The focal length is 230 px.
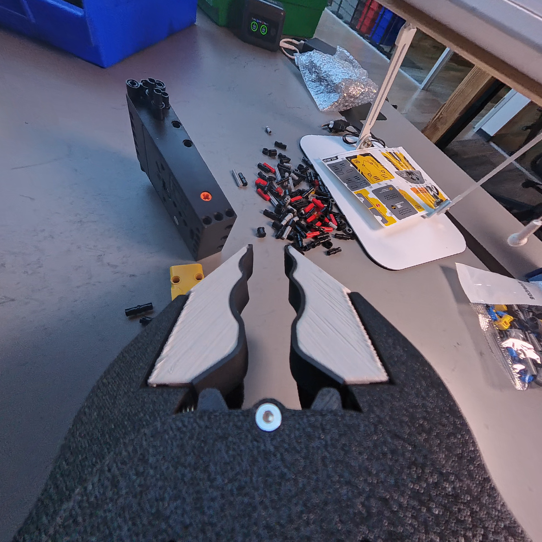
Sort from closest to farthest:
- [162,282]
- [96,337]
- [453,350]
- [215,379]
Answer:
[215,379]
[96,337]
[162,282]
[453,350]

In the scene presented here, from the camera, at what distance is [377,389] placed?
0.201 ft

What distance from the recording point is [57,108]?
0.740 ft

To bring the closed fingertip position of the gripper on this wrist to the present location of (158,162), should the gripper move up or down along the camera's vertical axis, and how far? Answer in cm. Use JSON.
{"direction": "up", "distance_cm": 5.9}

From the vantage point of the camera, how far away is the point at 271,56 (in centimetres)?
44.2

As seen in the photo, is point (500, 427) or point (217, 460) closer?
point (217, 460)

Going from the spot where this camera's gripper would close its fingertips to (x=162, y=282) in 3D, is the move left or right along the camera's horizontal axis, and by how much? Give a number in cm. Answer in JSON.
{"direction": "left", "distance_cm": 8.0}

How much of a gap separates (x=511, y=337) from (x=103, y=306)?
351 millimetres

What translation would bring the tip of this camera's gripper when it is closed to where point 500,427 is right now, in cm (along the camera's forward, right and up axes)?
(3.0, 18.4, -14.0)

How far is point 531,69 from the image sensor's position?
14.4 cm

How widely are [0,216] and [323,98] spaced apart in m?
0.440

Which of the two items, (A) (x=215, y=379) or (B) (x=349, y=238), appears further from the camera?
(B) (x=349, y=238)

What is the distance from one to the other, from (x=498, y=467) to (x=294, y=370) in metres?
0.213

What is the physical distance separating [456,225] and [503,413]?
0.232 m

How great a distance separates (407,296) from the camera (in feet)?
0.743

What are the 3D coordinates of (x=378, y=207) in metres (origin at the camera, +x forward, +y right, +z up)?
(0.269, 0.127, 0.075)

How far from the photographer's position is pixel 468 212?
13.61 inches

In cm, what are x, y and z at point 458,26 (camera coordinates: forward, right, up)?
(15.8, 13.1, 17.0)

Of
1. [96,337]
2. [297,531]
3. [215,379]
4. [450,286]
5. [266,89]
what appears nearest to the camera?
[297,531]

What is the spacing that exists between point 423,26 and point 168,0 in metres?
0.366

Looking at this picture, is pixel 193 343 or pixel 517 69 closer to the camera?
pixel 193 343

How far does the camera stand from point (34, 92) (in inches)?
8.98

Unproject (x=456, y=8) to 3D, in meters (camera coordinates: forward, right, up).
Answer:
(0.152, 0.124, 0.175)

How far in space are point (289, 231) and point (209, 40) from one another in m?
0.429

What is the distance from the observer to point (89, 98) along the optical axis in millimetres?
246

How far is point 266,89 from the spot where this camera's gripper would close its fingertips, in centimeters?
35.2

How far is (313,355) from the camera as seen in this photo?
2.75 inches
